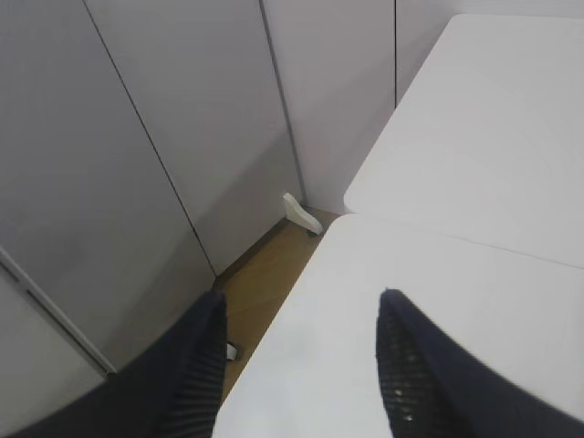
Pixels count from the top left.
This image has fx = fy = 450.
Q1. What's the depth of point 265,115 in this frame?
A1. about 47.6 inches

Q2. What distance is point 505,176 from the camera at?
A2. about 21.0 inches

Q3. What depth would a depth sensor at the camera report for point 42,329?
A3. about 30.2 inches

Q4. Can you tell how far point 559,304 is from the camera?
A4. about 15.9 inches

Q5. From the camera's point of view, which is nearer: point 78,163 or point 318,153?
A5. point 78,163

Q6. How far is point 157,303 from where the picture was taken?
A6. about 41.3 inches

